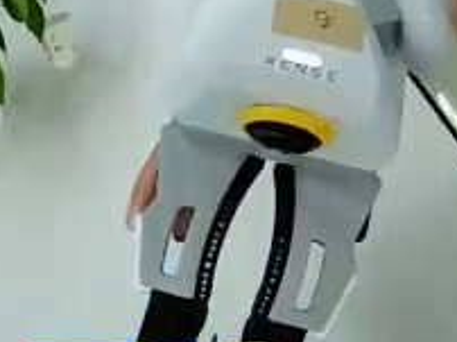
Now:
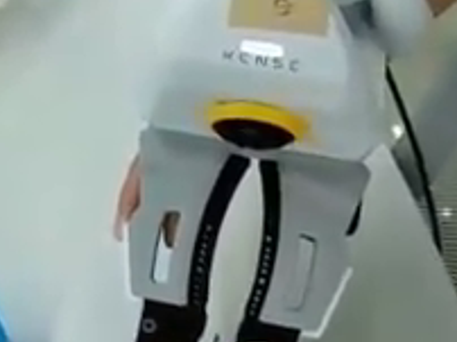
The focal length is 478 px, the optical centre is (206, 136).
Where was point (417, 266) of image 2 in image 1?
out of view
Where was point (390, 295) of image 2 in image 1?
out of view
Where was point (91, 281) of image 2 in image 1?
hidden
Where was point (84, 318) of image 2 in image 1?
out of view
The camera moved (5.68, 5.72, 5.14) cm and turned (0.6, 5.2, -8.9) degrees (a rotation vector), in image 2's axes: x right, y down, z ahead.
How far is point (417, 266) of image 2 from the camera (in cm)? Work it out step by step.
In image 1: out of view, so can't triangulate
Estimated depth ≈ 27.5 cm
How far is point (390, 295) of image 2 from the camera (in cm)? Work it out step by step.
In image 1: out of view, so can't triangulate
Estimated depth ≈ 25.8 cm
